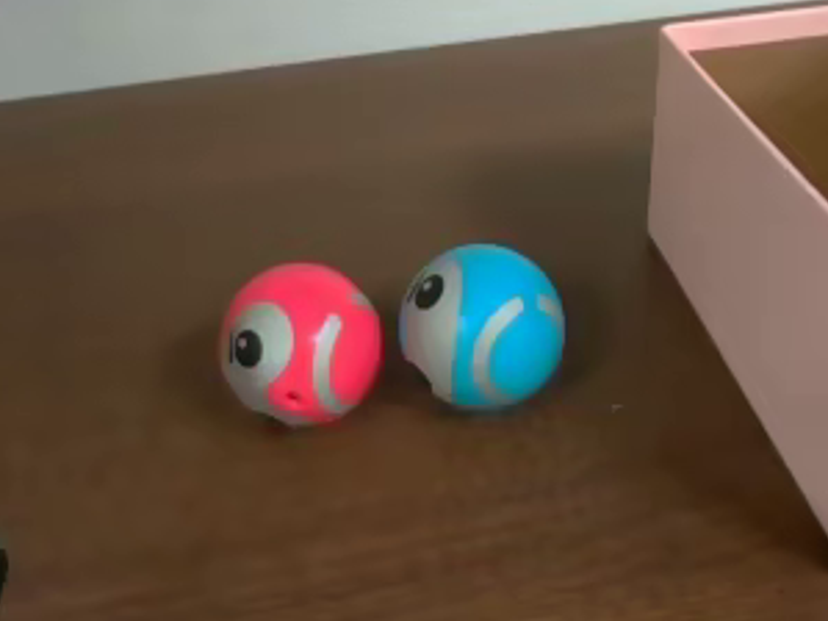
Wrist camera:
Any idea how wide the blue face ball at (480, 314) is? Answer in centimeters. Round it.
Somewhere near 5 centimeters.

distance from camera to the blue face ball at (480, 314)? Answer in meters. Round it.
Close to 0.30 meters.

